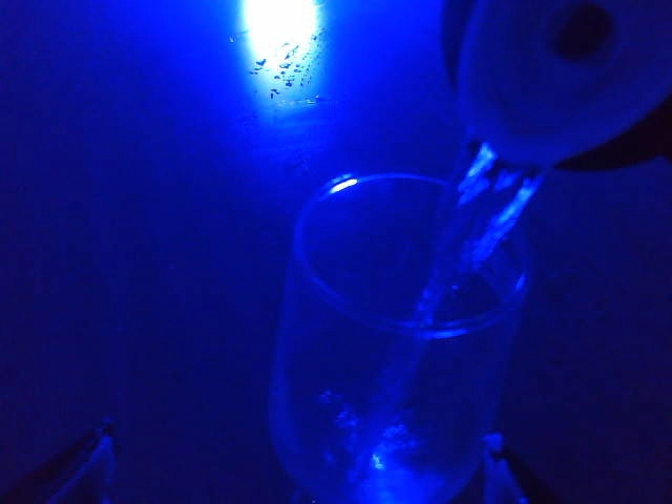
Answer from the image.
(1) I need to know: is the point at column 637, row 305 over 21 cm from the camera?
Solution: Yes.
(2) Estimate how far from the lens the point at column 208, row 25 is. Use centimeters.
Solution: 74 cm.
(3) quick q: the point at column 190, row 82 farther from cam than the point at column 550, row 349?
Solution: Yes.
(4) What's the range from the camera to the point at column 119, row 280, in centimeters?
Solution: 38 cm.
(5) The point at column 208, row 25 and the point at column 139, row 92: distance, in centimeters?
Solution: 22 cm.
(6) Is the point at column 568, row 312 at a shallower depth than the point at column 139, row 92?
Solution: Yes.
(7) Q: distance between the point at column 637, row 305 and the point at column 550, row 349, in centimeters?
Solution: 10 cm.
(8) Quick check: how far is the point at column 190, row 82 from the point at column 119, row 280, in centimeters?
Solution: 33 cm.
